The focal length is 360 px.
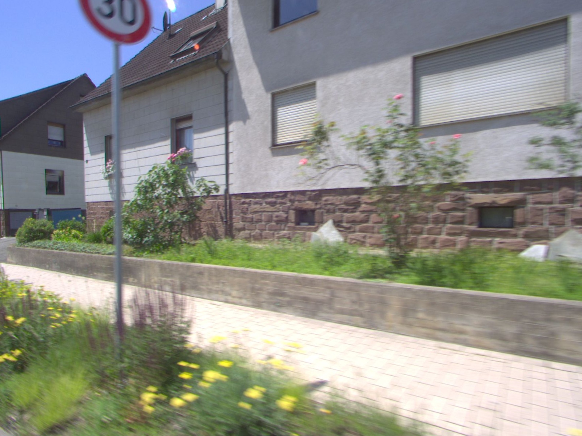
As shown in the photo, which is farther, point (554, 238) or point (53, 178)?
point (53, 178)

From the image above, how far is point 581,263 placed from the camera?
177 inches

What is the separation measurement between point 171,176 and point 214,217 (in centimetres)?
164

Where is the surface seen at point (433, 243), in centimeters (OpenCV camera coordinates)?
(261, 45, 667)

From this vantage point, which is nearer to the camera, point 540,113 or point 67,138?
point 540,113

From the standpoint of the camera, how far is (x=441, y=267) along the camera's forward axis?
4945 mm

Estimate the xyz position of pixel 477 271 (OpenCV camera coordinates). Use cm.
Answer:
(222, 62, 434)

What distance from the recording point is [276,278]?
5317mm

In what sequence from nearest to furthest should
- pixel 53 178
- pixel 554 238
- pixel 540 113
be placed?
pixel 540 113 → pixel 554 238 → pixel 53 178

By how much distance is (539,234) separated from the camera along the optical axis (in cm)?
576

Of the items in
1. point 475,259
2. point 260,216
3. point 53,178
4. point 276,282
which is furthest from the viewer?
point 53,178

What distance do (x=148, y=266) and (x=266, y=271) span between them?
9.82 ft

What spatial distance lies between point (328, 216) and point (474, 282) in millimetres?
3819

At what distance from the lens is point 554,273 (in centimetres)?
423

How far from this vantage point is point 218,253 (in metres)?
6.77

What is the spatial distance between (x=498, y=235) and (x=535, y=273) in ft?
7.77

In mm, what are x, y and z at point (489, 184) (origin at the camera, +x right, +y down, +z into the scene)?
(3330, -550, 6159)

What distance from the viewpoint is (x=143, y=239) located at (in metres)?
9.65

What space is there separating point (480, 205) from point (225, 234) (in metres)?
6.02

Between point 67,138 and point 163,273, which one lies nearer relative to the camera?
point 163,273

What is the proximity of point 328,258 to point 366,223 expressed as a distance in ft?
6.75

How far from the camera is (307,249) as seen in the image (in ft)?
21.8

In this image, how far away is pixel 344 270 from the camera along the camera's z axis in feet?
18.0
